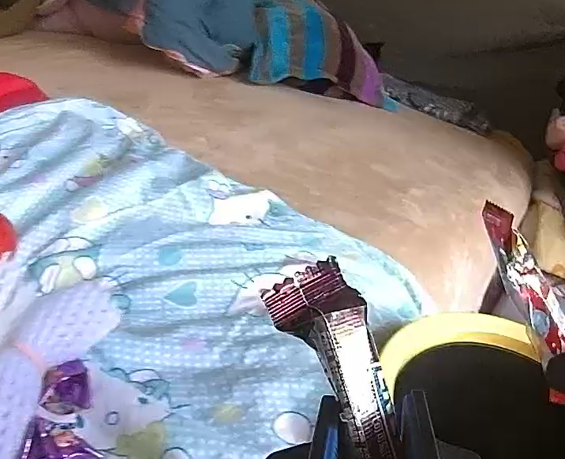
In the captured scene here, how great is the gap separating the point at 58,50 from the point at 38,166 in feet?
2.880

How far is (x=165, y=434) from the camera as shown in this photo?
247mm

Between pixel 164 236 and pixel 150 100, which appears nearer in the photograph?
pixel 164 236

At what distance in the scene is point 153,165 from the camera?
1.723 feet

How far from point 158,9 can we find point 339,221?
72.4 cm

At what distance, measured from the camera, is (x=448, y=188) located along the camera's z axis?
812 mm

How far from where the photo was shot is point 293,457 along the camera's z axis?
9.1cm

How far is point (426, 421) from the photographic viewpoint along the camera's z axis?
0.096 meters

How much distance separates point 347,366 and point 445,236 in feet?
1.931

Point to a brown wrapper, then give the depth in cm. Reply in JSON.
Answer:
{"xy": [342, 373], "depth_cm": 10.5}

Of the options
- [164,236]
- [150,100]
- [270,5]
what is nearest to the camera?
[164,236]

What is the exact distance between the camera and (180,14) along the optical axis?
101.8 cm

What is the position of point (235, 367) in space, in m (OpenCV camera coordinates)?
(-0.034, 0.095, 0.328)

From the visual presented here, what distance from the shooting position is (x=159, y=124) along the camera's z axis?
0.799 m

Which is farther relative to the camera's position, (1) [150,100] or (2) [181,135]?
(1) [150,100]

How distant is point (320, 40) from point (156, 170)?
0.810 metres

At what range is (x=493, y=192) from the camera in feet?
2.871

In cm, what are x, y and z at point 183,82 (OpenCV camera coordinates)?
(-23.4, -33.9, 107.0)
